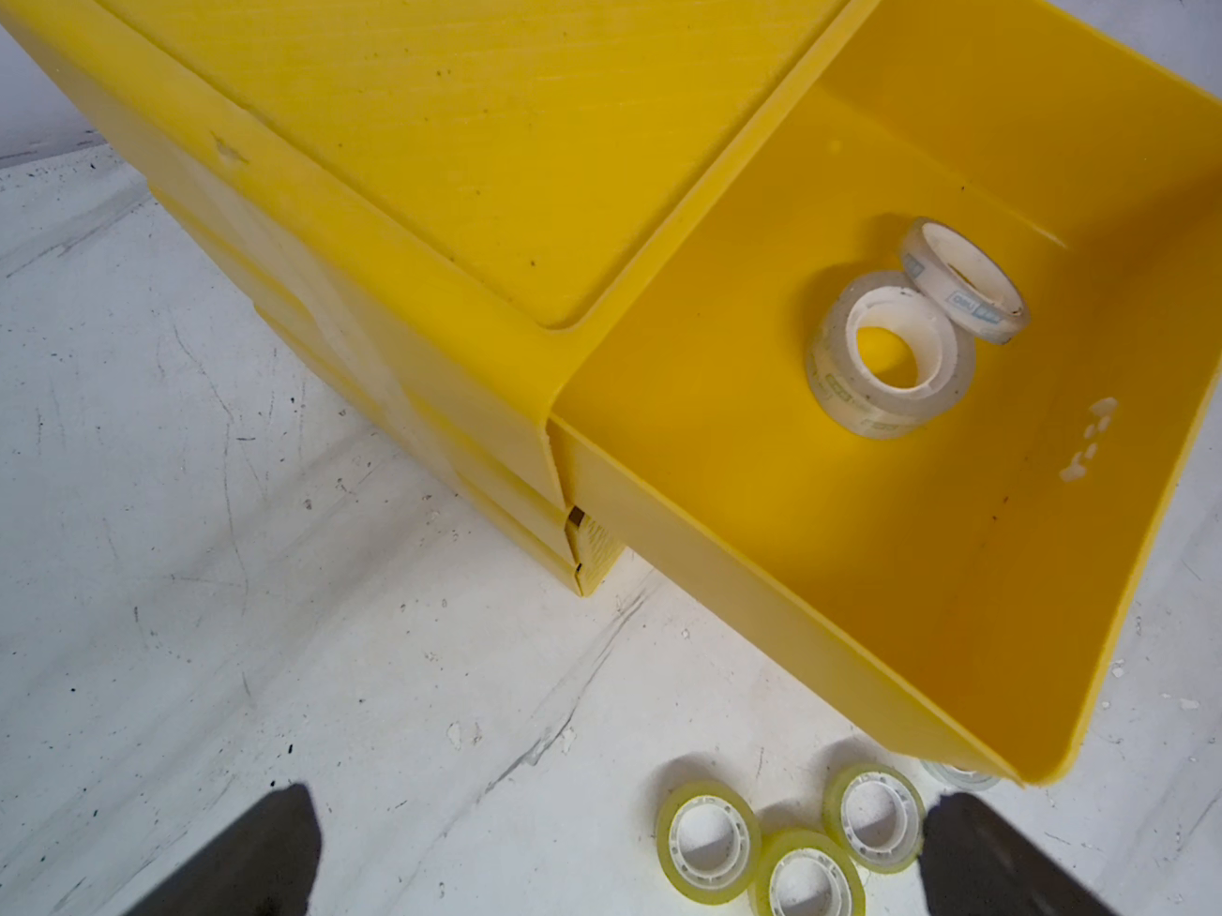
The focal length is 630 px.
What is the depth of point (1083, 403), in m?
0.189
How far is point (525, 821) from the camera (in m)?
0.300
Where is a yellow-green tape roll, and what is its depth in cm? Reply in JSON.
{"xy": [807, 882], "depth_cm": 29.2}
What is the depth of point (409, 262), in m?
0.134
